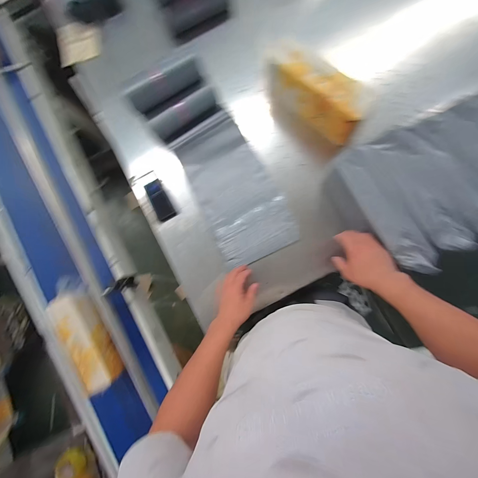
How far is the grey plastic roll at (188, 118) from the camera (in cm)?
70.5
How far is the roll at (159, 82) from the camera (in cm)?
64.5
